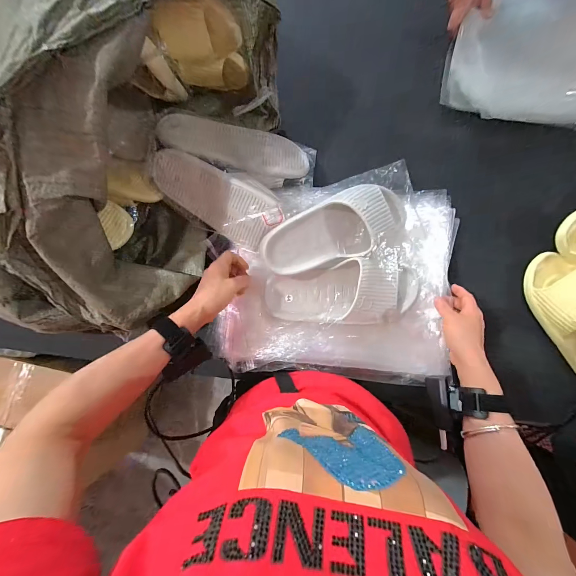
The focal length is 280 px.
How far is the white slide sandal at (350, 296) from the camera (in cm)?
45.5
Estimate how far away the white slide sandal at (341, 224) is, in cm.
45.2
